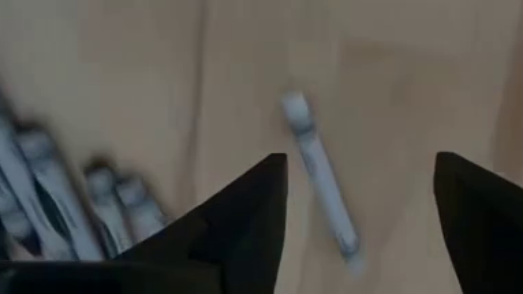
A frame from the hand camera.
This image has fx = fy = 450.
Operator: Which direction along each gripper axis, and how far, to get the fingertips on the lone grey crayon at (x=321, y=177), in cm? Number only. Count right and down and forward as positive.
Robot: (-1.1, 3.7, 5.7)
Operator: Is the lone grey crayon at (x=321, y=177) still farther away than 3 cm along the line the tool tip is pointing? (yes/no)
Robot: yes
